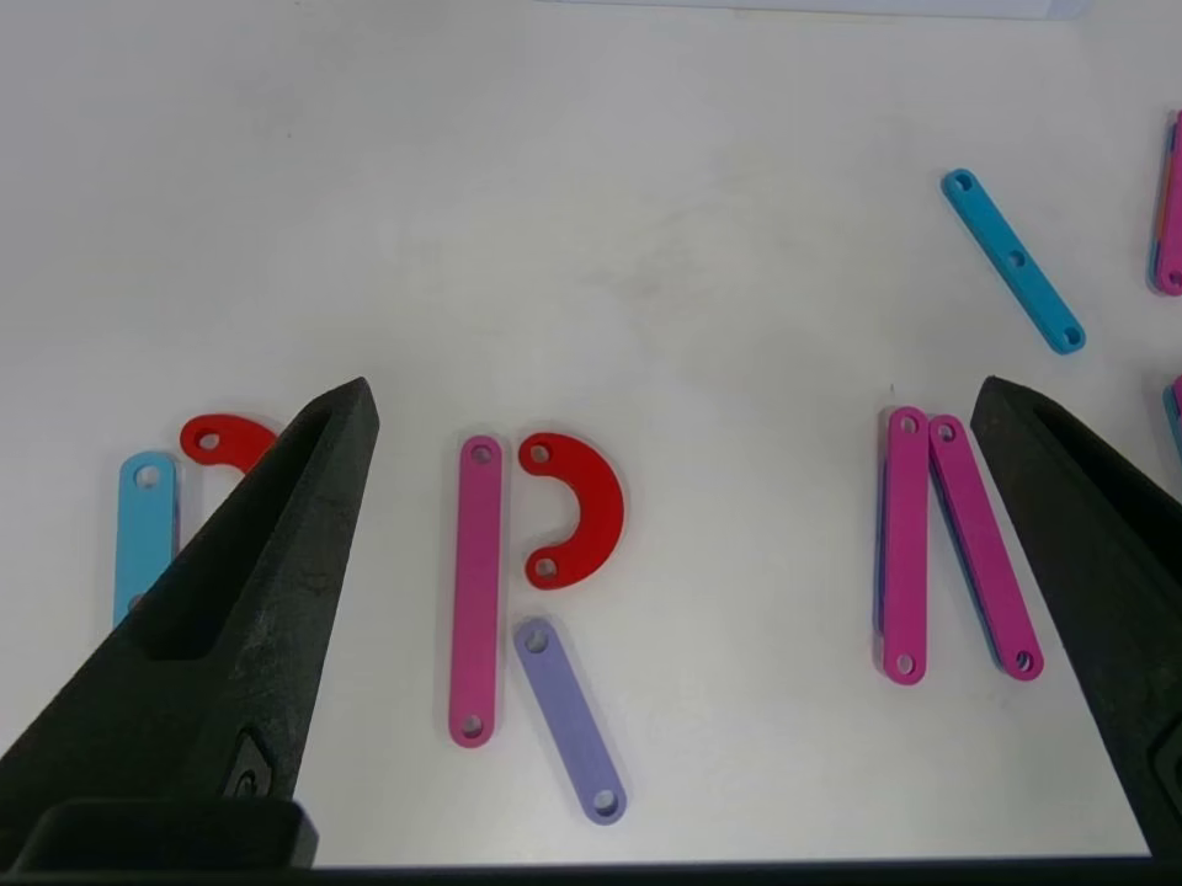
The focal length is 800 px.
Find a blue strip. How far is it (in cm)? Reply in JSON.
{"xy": [1053, 318], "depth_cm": 42.3}
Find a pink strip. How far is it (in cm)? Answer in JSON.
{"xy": [970, 514], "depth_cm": 38.1}
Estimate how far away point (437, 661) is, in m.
0.329
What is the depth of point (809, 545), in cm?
37.2
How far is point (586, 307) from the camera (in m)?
0.382
